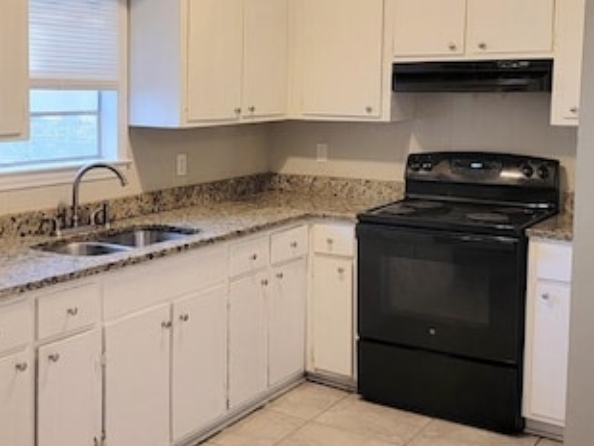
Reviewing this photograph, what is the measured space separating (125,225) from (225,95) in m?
0.86

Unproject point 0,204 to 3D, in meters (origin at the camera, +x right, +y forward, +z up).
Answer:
(-1.22, 3.30, 0.07)

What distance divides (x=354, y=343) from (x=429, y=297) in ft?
1.65

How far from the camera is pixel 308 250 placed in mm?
4327

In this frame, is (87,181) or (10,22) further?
(87,181)

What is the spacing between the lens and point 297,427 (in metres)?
3.93

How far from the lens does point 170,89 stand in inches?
151

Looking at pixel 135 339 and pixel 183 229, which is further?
pixel 183 229

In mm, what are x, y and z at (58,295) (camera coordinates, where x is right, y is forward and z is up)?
(-822, 2797, -248)

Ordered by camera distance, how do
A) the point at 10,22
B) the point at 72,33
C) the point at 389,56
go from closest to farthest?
the point at 10,22, the point at 72,33, the point at 389,56

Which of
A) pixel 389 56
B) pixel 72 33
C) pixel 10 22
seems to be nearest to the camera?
pixel 10 22

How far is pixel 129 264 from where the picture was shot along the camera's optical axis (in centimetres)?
309

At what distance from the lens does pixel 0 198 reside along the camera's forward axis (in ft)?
10.8

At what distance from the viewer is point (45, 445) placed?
281 centimetres

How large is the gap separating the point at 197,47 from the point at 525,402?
2.25 meters

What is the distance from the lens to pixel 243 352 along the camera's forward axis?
3880mm

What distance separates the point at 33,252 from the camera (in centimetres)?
311

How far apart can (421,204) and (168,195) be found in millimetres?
1351

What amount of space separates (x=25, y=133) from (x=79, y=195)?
0.75 meters

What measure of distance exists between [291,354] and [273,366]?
18cm

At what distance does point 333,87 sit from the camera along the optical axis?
448 centimetres

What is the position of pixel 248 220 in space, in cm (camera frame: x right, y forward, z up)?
(-24, 399, 2)

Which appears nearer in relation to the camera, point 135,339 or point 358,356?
point 135,339
